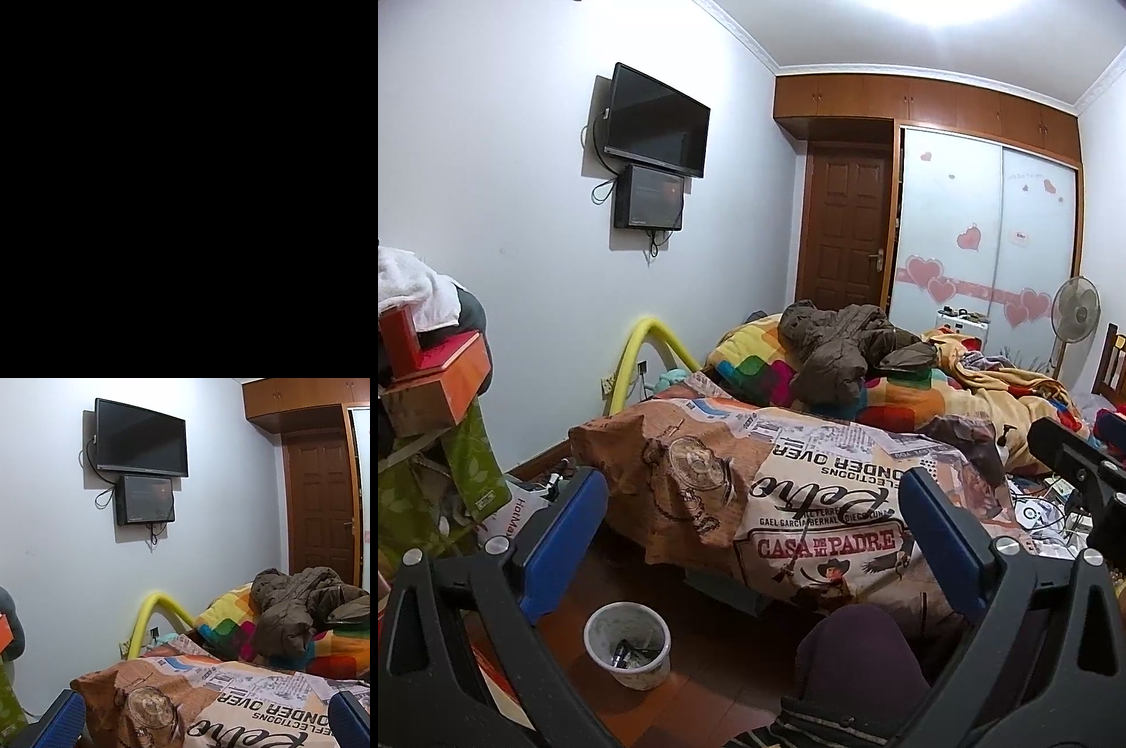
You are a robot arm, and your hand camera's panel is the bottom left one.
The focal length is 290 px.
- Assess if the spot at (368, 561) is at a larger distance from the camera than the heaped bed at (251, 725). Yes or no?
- Yes.
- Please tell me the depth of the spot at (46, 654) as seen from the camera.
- ~1282mm.
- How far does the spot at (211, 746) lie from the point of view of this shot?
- ~545mm.
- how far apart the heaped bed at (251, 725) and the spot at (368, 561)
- ~2124mm.
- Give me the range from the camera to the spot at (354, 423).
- ~2015mm.
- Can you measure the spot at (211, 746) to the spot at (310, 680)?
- ~351mm.
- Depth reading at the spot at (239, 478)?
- ~2589mm.
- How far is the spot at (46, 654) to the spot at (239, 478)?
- ~2160mm.
